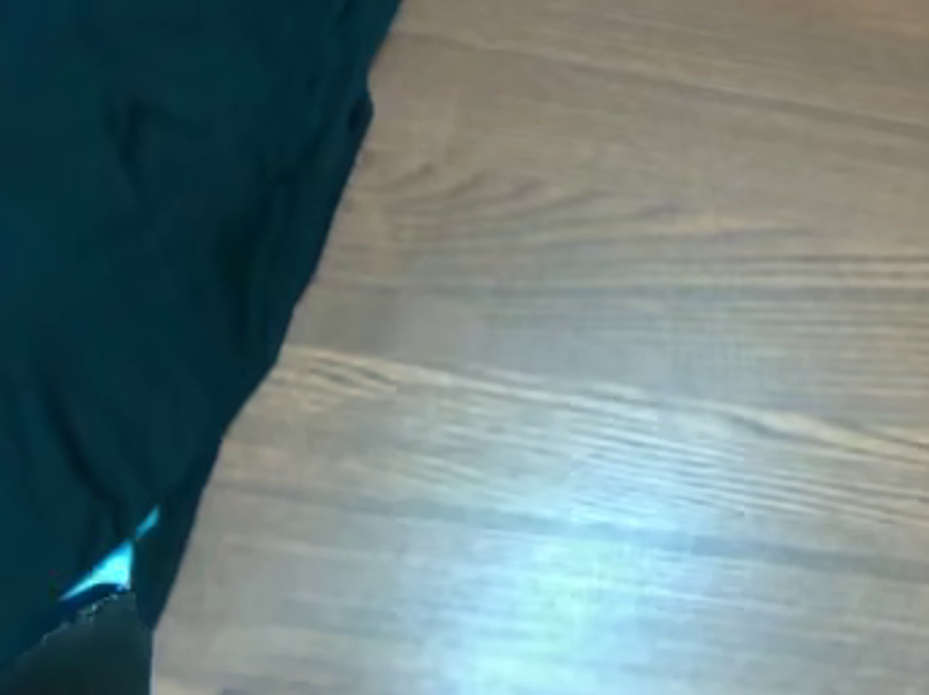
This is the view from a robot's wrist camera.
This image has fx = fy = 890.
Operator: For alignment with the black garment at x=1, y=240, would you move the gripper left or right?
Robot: left
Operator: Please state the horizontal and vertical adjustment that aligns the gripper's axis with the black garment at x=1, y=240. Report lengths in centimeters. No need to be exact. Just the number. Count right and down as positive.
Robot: (-26, 7)
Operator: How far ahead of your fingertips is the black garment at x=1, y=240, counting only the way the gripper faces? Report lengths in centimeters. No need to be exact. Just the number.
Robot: 30
